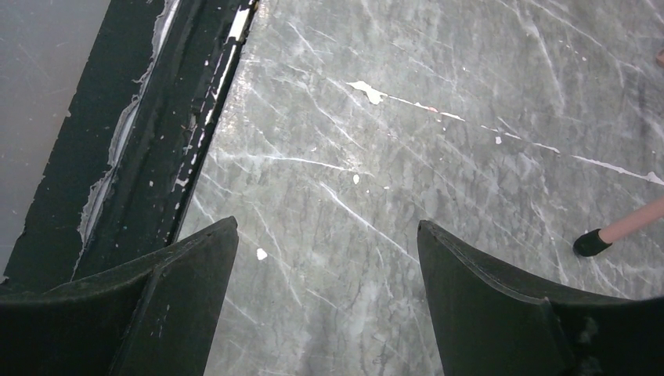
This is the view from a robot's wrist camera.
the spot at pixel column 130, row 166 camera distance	0.292 m
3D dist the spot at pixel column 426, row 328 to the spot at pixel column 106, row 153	0.318 m
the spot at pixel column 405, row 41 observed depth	0.326 m
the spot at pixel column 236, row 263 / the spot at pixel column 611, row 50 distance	0.425 m
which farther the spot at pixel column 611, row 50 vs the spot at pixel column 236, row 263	the spot at pixel column 611, row 50
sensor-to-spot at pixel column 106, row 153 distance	0.289 m
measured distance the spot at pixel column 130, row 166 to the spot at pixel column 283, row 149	0.132 m
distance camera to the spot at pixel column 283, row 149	0.306 m
